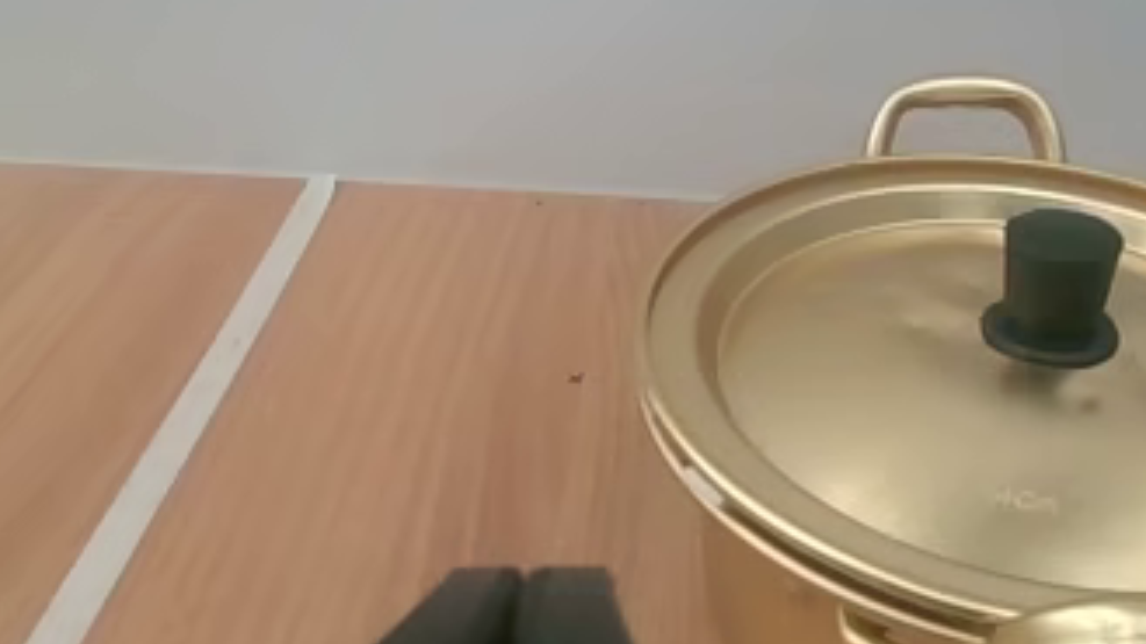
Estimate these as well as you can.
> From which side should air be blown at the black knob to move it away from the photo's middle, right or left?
left
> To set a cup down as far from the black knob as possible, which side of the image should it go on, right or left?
left
